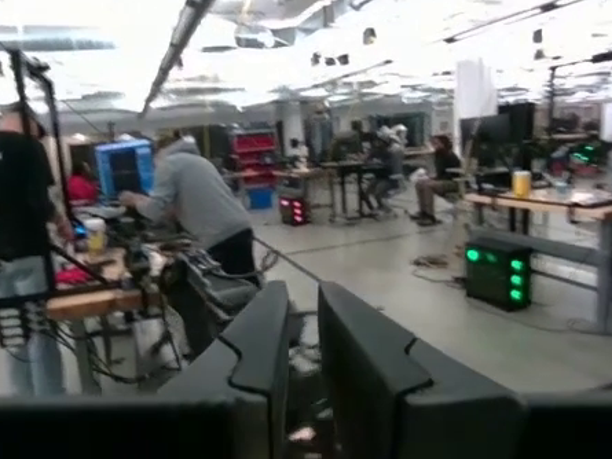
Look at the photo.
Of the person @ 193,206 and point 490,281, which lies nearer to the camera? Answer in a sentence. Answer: Of the person @ 193,206 and point 490,281, the shallower in depth is the person @ 193,206.
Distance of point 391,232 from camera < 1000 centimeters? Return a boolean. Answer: true
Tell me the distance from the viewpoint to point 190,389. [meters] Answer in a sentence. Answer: The estimated depth of point 190,389 from the camera is 0.058 meters.
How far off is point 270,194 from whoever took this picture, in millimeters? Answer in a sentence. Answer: The camera sees point 270,194 at a depth of 6327 millimeters.
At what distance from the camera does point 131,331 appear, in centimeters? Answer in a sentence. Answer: Point 131,331 sits 297.9 centimeters from the camera.
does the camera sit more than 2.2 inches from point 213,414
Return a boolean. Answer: false
